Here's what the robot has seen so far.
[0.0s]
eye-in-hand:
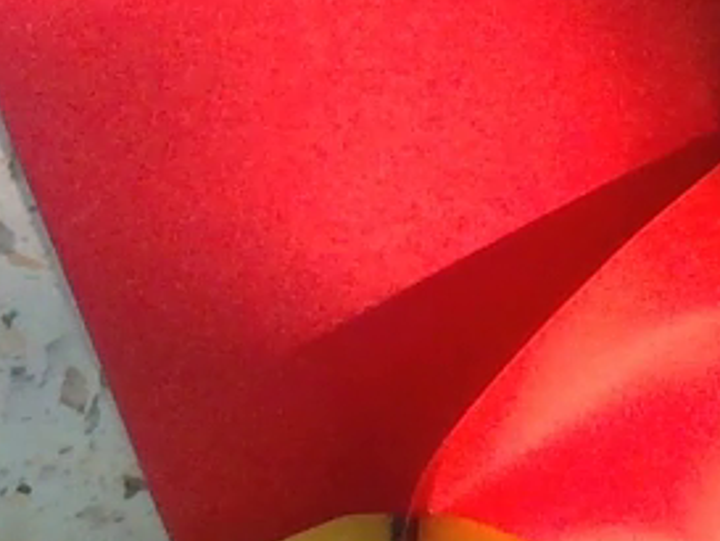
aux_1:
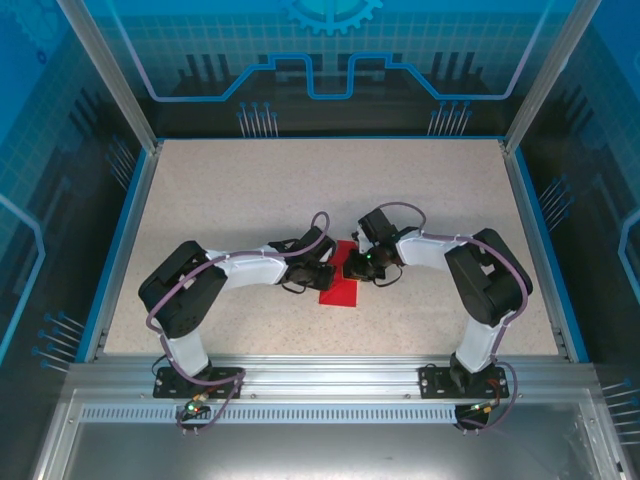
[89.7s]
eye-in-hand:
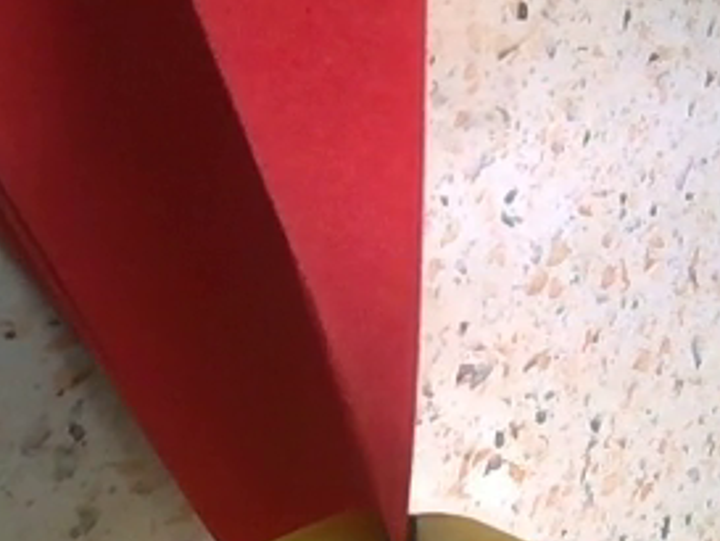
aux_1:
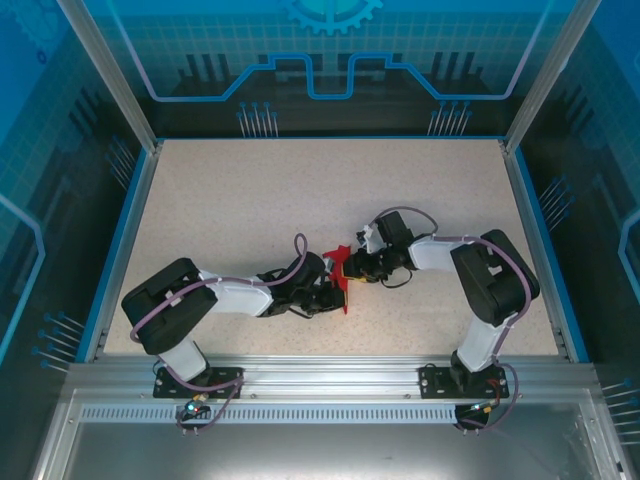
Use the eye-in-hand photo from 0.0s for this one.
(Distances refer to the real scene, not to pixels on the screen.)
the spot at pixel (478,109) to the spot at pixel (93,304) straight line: 37 mm.
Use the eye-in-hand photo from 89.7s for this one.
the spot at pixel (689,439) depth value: 172 mm.
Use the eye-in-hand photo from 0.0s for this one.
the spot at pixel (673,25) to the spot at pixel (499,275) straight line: 29 mm.
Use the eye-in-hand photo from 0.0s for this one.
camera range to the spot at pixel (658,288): 97 mm.
